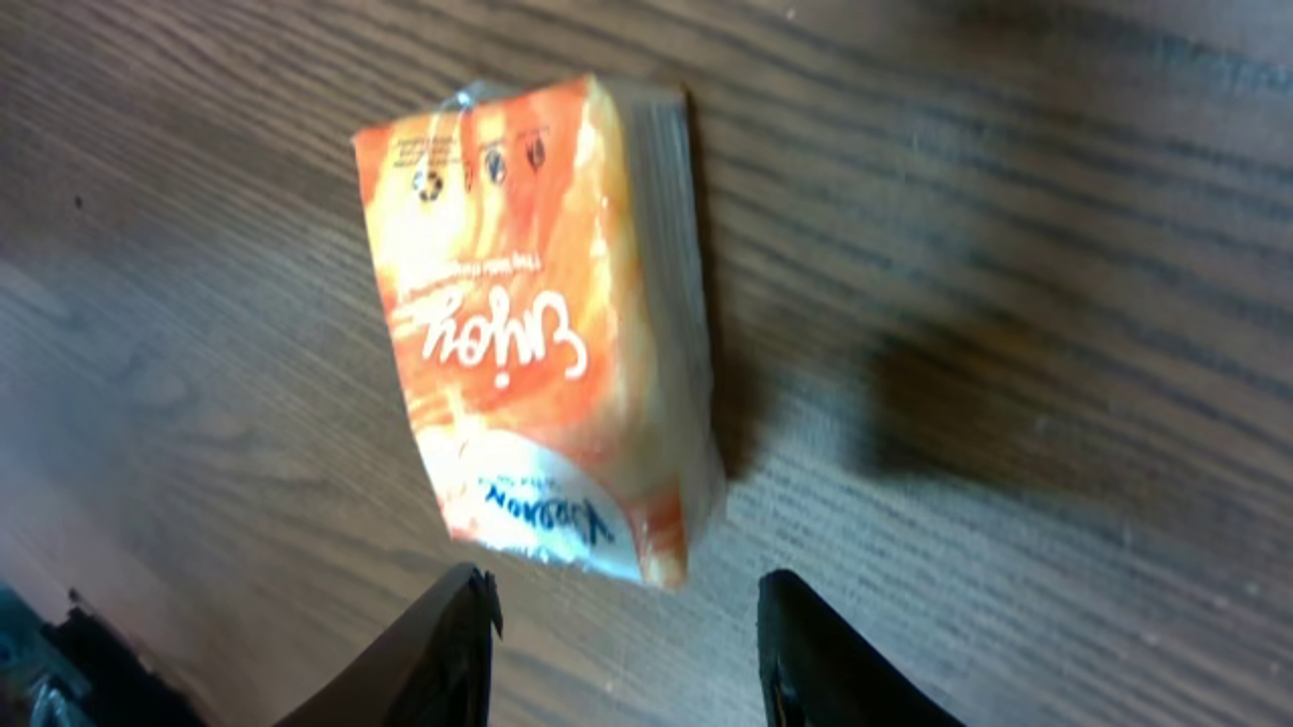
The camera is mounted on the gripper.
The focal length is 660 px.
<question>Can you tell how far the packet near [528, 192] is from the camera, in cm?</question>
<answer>8.7 cm</answer>
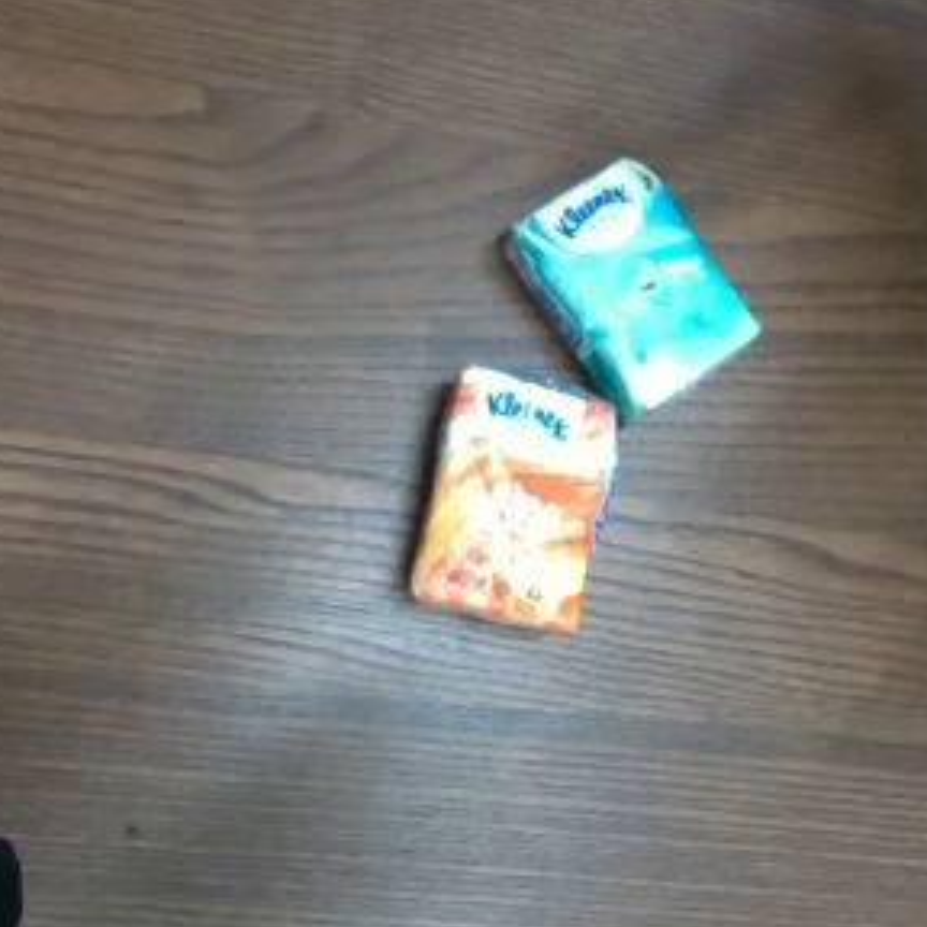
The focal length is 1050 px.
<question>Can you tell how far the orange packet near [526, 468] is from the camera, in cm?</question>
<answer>31.9 cm</answer>
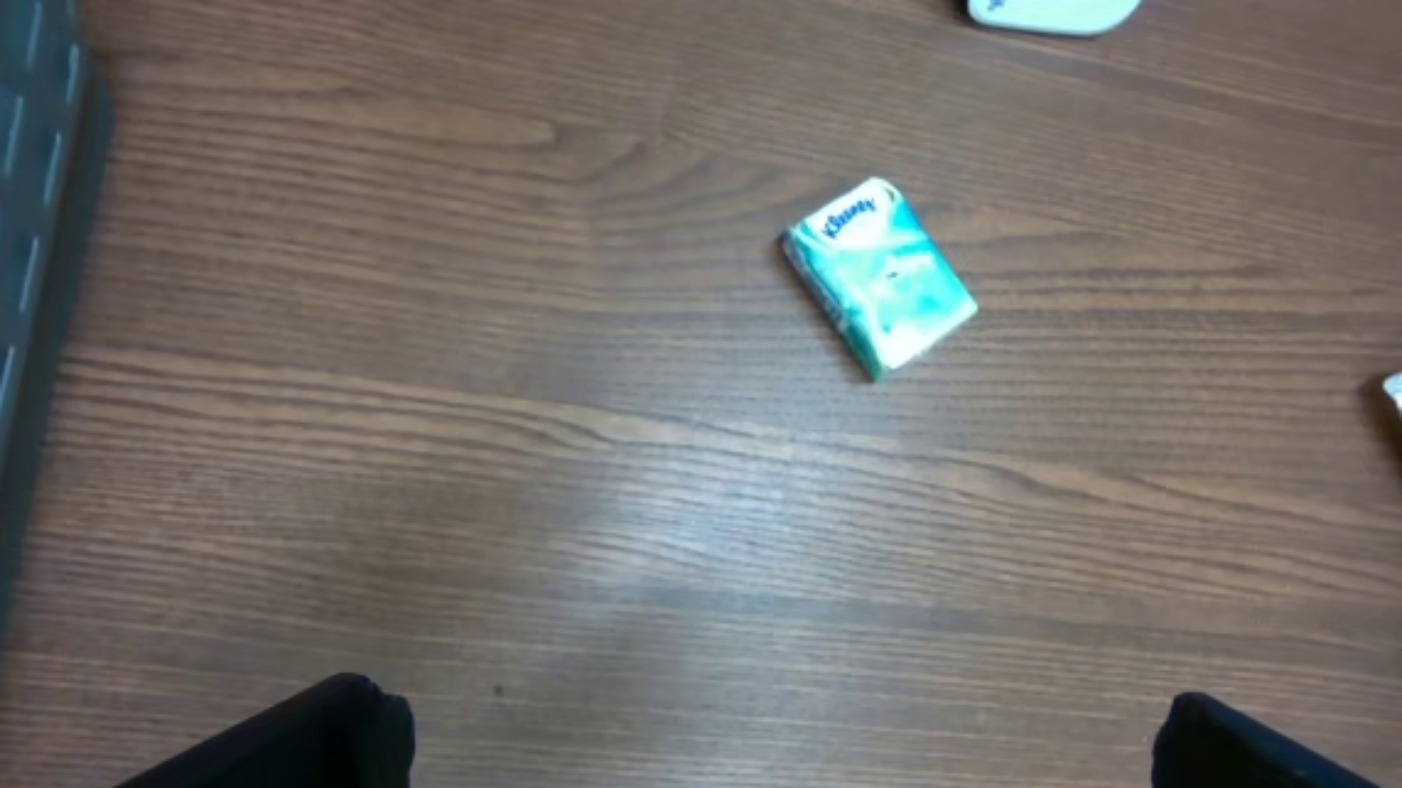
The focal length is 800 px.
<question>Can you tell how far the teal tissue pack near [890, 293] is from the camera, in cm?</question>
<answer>33.7 cm</answer>
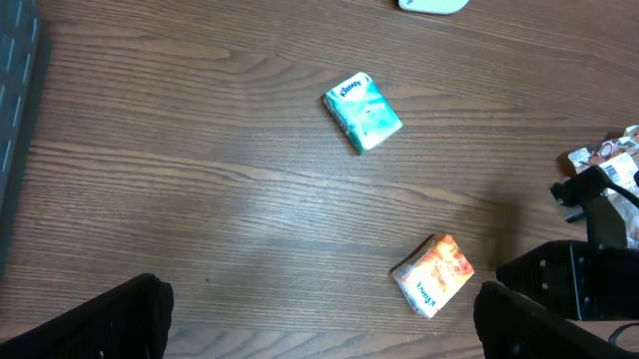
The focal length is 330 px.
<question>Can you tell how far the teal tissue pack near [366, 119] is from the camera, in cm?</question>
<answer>33.7 cm</answer>
